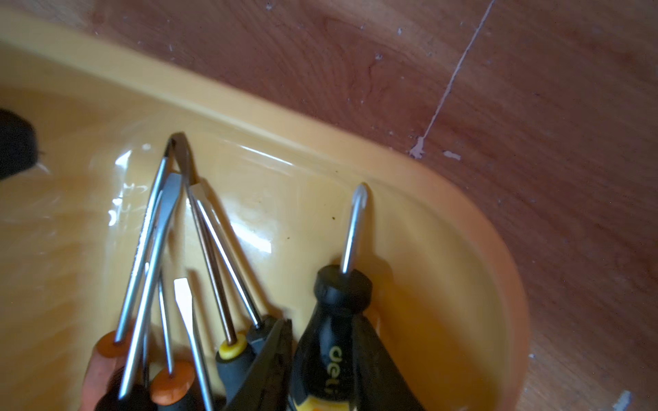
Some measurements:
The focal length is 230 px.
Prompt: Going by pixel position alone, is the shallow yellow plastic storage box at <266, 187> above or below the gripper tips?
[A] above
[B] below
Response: [A]

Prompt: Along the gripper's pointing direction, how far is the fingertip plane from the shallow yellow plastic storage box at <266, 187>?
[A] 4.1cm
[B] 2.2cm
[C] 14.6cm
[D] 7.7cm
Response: [A]

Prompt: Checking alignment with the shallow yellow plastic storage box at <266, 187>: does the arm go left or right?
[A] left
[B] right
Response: [A]

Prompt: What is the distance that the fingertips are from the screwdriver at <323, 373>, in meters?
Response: 0.013m

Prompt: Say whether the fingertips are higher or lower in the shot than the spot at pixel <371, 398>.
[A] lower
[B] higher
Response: [B]

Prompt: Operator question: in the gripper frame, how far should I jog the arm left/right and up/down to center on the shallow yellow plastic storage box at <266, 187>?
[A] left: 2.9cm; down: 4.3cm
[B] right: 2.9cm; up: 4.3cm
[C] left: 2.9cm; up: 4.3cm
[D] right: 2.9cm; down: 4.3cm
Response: [C]

